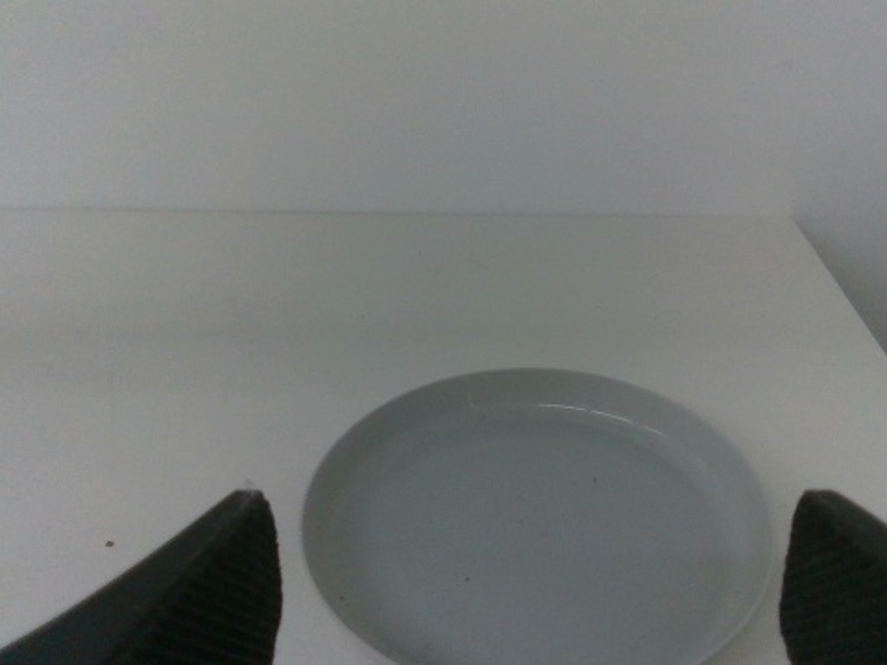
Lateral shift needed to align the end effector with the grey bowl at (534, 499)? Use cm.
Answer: About 1.3 centimeters to the right.
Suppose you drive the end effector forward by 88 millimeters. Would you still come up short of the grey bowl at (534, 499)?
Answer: Yes
